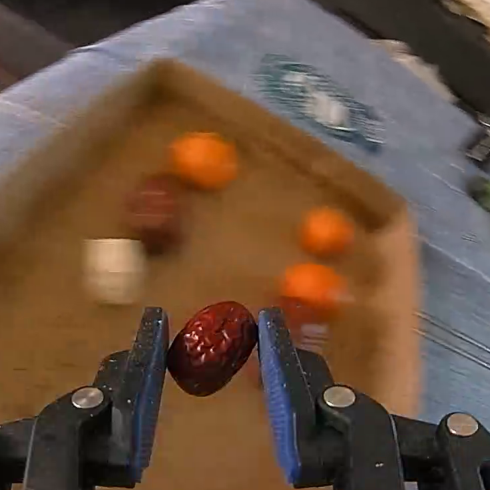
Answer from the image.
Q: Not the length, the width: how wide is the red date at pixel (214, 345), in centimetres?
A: About 1.9 centimetres across.
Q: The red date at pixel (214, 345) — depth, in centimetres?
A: Around 10.5 centimetres.
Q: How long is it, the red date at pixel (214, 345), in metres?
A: Somewhere around 0.029 metres.
